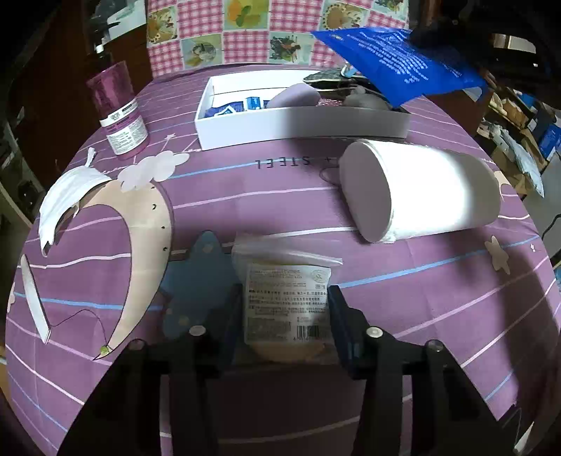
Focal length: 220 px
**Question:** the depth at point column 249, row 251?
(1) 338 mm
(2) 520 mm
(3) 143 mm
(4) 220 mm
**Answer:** (3) 143 mm

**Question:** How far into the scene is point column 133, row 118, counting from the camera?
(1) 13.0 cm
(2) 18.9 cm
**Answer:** (2) 18.9 cm

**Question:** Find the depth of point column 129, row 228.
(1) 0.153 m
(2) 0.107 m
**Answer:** (1) 0.153 m

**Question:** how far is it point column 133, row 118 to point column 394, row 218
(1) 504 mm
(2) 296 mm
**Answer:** (2) 296 mm

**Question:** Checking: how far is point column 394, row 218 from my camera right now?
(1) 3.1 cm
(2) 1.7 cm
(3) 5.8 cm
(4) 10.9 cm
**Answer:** (4) 10.9 cm

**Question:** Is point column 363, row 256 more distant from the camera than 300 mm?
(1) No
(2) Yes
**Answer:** (1) No

